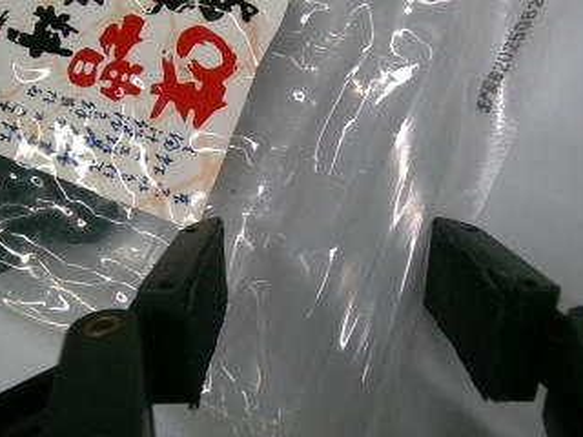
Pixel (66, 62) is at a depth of 11.7 cm.
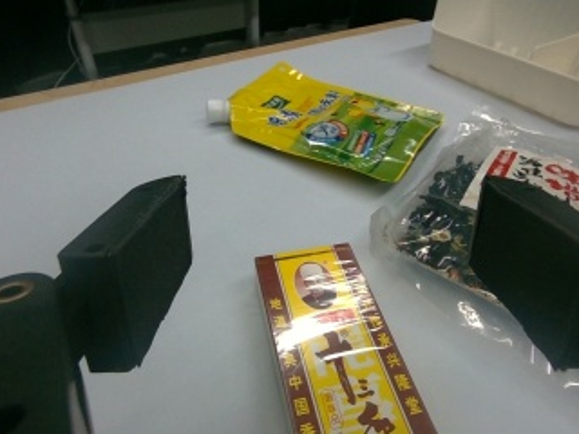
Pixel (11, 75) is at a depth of 184.7 cm.
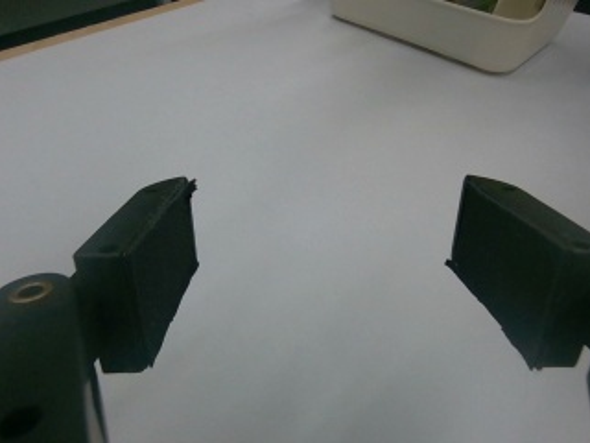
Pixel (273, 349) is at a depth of 18.0 cm.
